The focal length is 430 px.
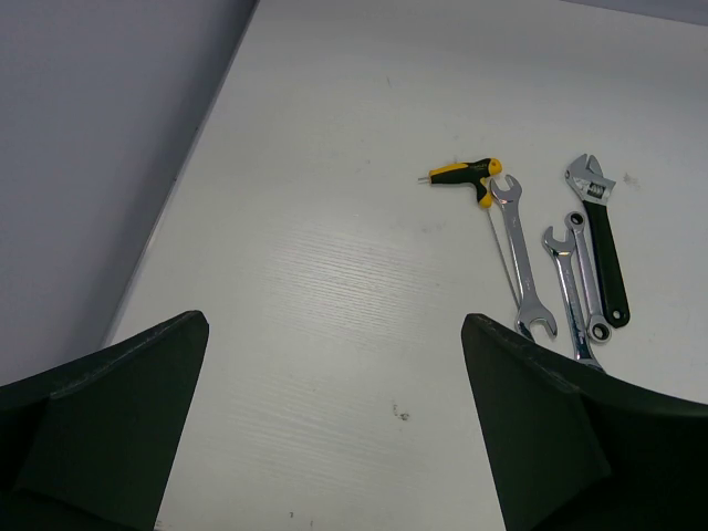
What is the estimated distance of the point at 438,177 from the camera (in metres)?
0.453

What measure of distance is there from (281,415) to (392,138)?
0.314 metres

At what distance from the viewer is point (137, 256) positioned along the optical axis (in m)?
0.460

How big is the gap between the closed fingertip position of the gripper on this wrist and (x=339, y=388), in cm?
26.0

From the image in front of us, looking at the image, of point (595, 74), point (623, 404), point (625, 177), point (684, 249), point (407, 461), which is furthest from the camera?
point (595, 74)

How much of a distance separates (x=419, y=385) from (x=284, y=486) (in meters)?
0.146

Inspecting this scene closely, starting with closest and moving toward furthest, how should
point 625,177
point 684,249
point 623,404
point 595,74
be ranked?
1. point 623,404
2. point 684,249
3. point 625,177
4. point 595,74

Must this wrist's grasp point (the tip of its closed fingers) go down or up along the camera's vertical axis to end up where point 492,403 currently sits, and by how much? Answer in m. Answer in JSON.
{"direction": "down", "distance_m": 0.019}

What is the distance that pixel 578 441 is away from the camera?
0.076 metres

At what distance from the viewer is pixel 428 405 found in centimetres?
38.8

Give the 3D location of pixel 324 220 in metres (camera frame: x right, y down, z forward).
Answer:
(-0.026, -0.054, 0.451)

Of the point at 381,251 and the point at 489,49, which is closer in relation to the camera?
the point at 381,251

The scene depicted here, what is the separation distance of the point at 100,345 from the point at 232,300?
0.492 ft

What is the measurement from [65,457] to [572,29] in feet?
2.179

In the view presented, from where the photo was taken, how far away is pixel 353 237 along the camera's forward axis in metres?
0.444

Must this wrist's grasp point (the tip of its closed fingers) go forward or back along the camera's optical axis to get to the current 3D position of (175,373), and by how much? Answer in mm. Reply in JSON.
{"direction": "back", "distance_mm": 26}

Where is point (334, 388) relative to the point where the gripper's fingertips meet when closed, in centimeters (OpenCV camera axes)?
(-0.8, 8.9, 24.5)

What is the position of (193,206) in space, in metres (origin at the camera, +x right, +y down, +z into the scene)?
(-0.166, -0.070, 0.458)

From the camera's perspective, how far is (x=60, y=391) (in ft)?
0.258

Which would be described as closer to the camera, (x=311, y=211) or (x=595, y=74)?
(x=311, y=211)

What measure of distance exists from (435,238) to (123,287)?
1.083 feet

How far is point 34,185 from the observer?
34.4 centimetres

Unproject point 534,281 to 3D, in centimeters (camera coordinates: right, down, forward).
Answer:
(18.4, 0.9, 42.7)

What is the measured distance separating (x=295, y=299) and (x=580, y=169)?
0.330 meters

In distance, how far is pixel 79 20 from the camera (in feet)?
1.148

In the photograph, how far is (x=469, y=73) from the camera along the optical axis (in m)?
0.516

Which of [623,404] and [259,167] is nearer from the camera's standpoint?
[623,404]
